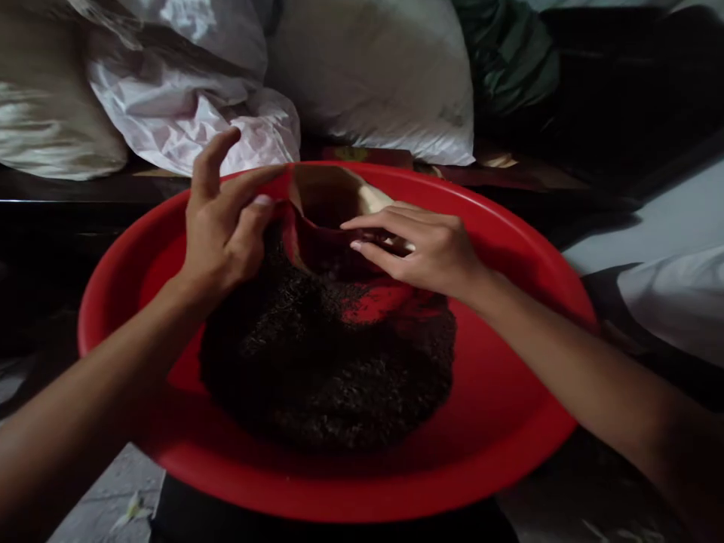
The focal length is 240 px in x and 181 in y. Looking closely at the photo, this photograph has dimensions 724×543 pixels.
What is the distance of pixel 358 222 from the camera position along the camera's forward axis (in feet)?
0.68

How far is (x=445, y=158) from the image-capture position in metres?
0.77

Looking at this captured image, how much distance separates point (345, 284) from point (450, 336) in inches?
9.82

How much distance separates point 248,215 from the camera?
0.17 metres

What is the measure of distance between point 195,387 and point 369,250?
29.5cm

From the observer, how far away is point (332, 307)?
1.601 ft

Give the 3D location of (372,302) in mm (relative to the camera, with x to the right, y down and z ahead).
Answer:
(20, 87, 517)

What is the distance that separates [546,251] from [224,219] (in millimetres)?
450

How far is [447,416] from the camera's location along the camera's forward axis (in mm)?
295

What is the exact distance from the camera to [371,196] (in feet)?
0.88

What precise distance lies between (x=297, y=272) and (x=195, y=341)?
0.782 feet

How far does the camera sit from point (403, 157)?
27.83 inches

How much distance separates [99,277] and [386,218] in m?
0.34

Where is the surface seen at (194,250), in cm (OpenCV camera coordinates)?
(-13.5, -2.2, 17.8)

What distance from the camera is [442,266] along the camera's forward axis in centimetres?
20.6

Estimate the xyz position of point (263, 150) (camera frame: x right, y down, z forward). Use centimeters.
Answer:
(-21.3, -34.5, 49.2)

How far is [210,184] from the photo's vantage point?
6.97 inches
